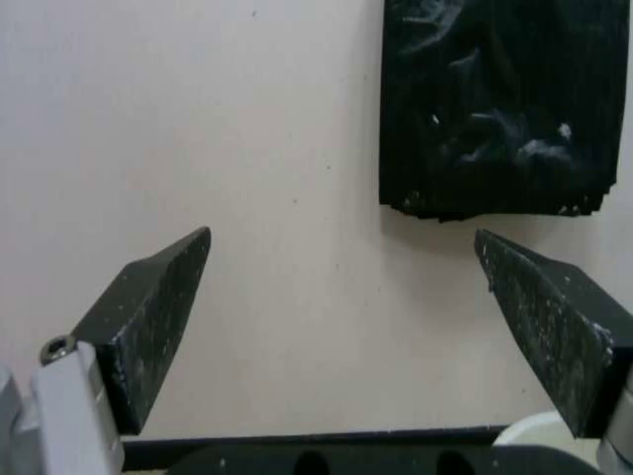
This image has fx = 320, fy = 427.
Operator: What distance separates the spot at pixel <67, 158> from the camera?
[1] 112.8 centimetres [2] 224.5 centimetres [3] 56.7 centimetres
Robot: [3] 56.7 centimetres
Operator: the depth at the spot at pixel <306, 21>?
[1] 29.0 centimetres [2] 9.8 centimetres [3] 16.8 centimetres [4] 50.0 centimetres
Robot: [4] 50.0 centimetres
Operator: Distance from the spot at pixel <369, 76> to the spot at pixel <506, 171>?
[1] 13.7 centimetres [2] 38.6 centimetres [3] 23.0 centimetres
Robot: [3] 23.0 centimetres
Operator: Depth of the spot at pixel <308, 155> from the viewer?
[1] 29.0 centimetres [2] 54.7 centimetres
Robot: [2] 54.7 centimetres
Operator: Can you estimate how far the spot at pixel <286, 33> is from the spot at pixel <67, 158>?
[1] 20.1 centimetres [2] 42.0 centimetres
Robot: [2] 42.0 centimetres
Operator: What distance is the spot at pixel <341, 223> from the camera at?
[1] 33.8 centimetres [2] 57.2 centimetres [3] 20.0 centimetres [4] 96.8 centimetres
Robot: [2] 57.2 centimetres
